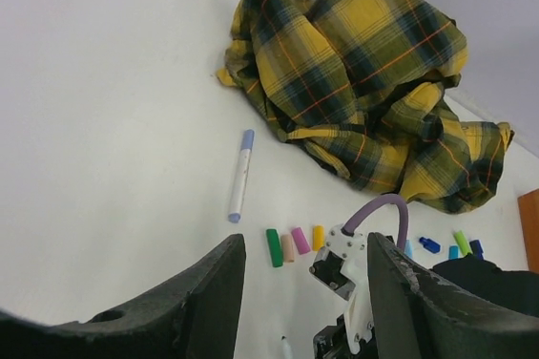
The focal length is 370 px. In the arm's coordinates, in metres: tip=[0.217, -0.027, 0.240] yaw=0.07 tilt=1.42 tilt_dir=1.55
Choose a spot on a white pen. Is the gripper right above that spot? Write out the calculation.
White pen: pixel (240, 179)
Where the gripper would land: (170, 330)
Offset right in the image ≈ 0.048 m
Offset up in the image ≈ 0.163 m
Image right, in the arm's axes = (cos(yaw), sin(yaw)) = (cos(0.07), sin(0.07)) = (0.998, 0.070)
Image up, in the arm's axes = (-sin(yaw), cos(yaw)) = (-0.070, 0.998)
Move = offset right × image right + offset up × image up = 0.048 × (0.998, 0.070) + 0.163 × (-0.070, 0.998) = (0.036, 0.166) m
Target = tip + move = (0.217, -0.027) + (0.036, 0.166) = (0.253, 0.139) m
Length of the move = √(0.036² + 0.166²) = 0.170 m
Lined up (within 0.02 m)? 0.170 ≥ 0.02, so no
